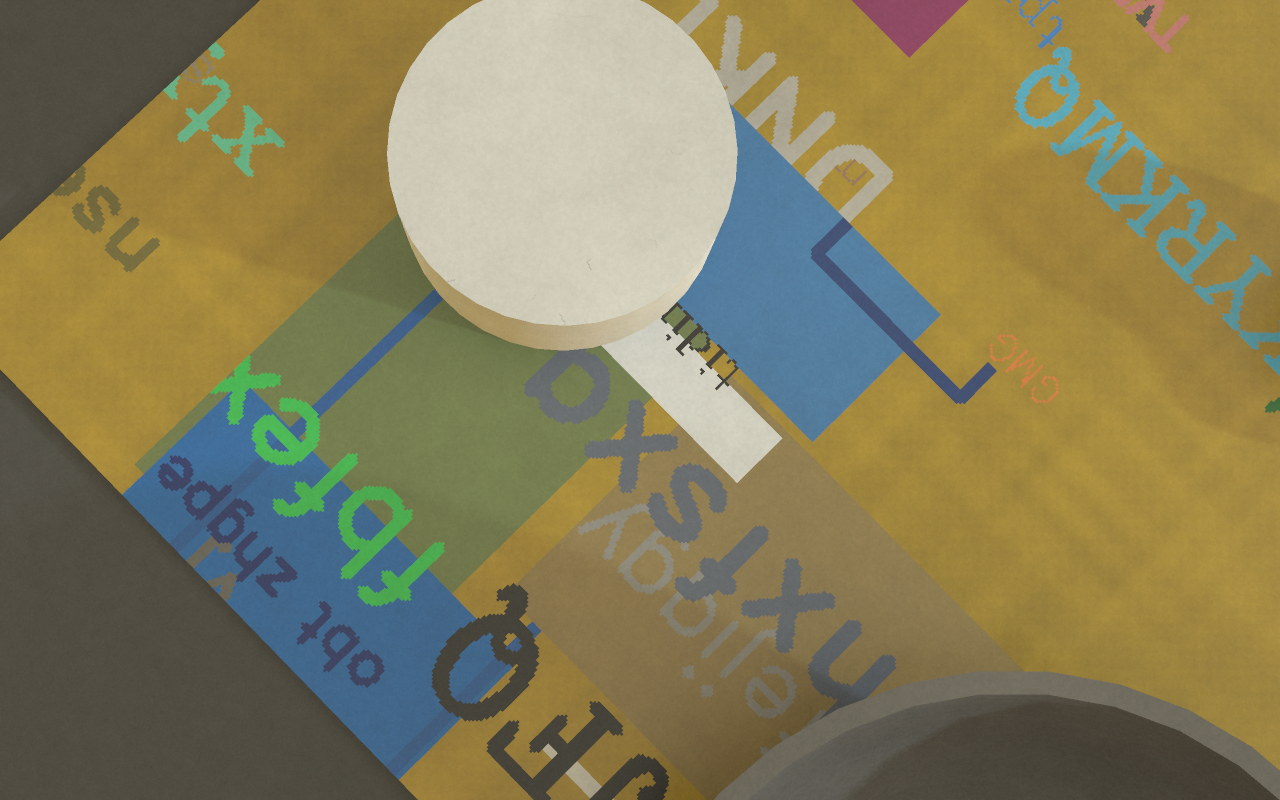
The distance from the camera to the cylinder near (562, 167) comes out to 285 millimetres.
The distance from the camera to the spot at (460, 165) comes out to 284 millimetres.
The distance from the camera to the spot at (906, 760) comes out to 290 millimetres.
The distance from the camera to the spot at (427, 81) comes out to 285 millimetres.
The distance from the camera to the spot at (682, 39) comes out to 287 millimetres.
